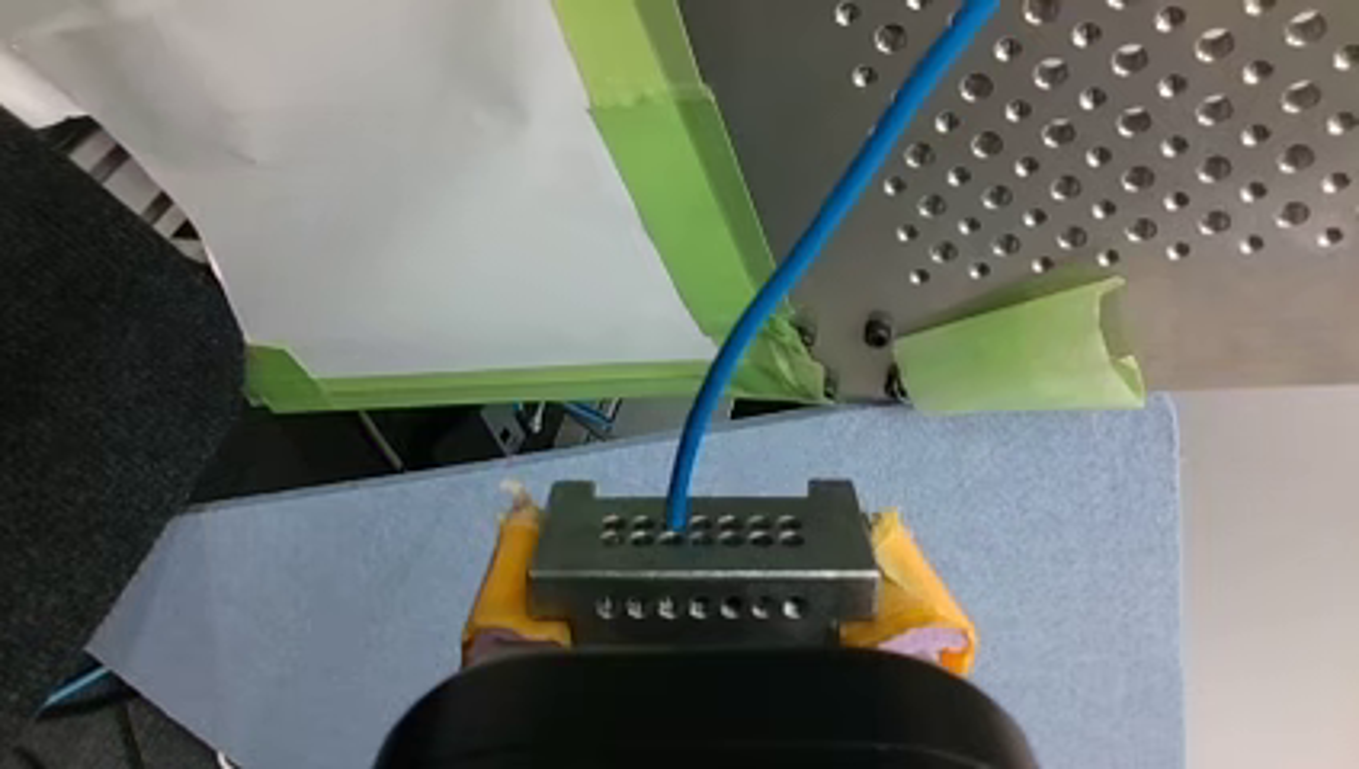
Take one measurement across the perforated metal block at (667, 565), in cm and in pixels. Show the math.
Physical size ≈ 4.0 cm
Opposite edges: (533, 567), (872, 562)
Size in pixels = √((872 - 533)² + (567 - 562)²) = 339 px
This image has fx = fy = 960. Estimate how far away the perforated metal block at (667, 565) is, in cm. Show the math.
Depth = focal length · physical size / size in pixels = 960 · 4.0 / 339 = 11.3 cm
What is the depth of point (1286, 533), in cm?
42.8
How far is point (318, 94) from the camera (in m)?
0.362
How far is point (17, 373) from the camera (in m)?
0.423
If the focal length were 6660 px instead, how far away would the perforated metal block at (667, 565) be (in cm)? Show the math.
Depth = focal length · physical size / size in pixels = 6660 · 4.0 / 339 = 78.6 cm
